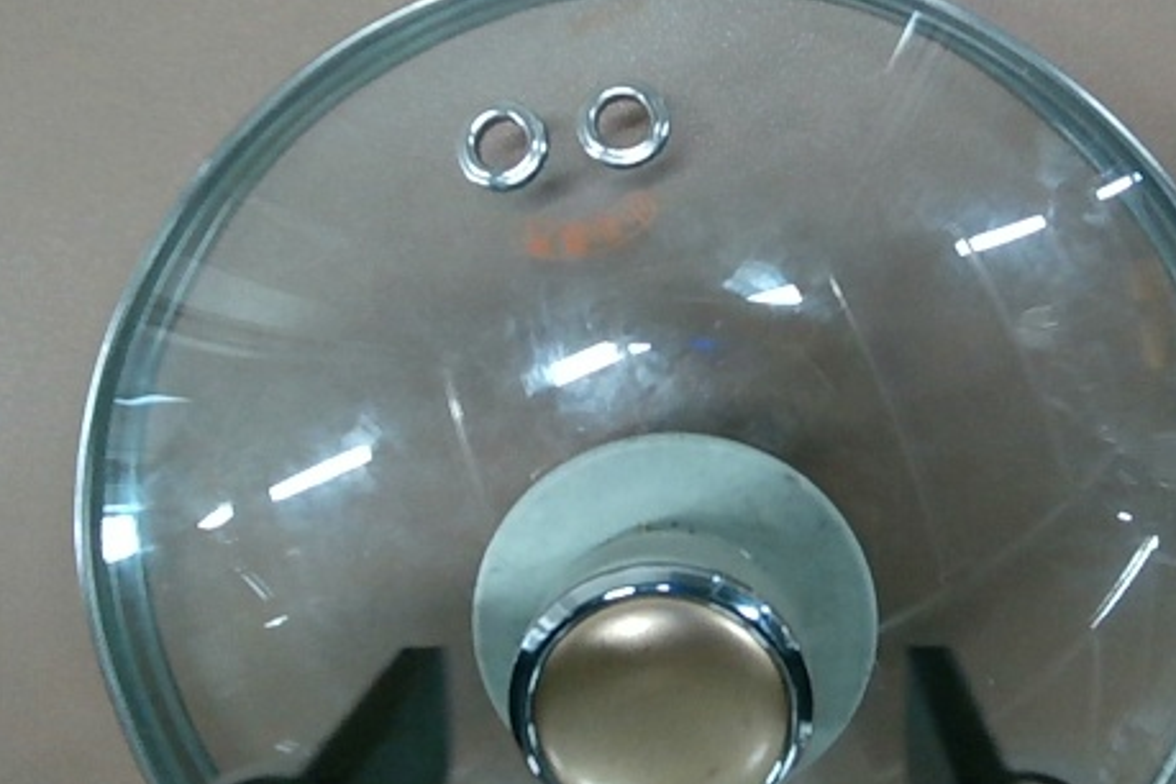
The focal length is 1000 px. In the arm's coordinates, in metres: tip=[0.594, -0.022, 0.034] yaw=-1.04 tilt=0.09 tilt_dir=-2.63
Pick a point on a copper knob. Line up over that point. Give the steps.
Copper knob: pixel (662, 710)
Where the gripper would land: (675, 686)
Gap right in the image ~ 0.001 m
Gap up in the image ~ 0.017 m (as if seen from straight overhead; perspective puts the point's pixel below the landing spot)
Image right, in the arm's axes = (cos(yaw), sin(yaw)) = (cos(-1.04), sin(-1.04)) = (0.506, -0.862)
Image up, in the arm's axes = (-sin(yaw), cos(yaw)) = (0.862, 0.506)
Move = gap right * image right + gap up * image up = 0.001 * (0.506, -0.862) + 0.017 * (0.862, 0.506) = (0.015, 0.008) m
New position = tip + move = (0.594, -0.022) + (0.015, 0.008) = (0.609, -0.014) m
Distance to move = sqrt(0.015**2 + 0.008**2) = 0.017 m
Lined up before moving (within 0.02 m)? 0.017 < 0.02, so yes
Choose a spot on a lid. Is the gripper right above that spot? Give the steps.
Lid: pixel (677, 247)
Where the gripper would land: (675, 686)
Gap right in the image ~ 0.000 m
Gap up in the image ~ 0.069 m
Image right, in the arm's axes = (cos(yaw), sin(yaw)) = (cos(-1.04), sin(-1.04)) = (0.506, -0.862)
Image up, in the arm's axes = (-sin(yaw), cos(yaw)) = (0.862, 0.506)
Move = gap right * image right + gap up * image up = 0.000 * (0.506, -0.862) + 0.069 * (0.862, 0.506) = (0.059, 0.035) m
New position = tip + move = (0.594, -0.022) + (0.059, 0.035) = (0.653, 0.013) m
Distance to move = sqrt(0.059**2 + 0.035**2) = 0.069 m
Lined up (within 0.02 m)? 0.069 >= 0.02, so no
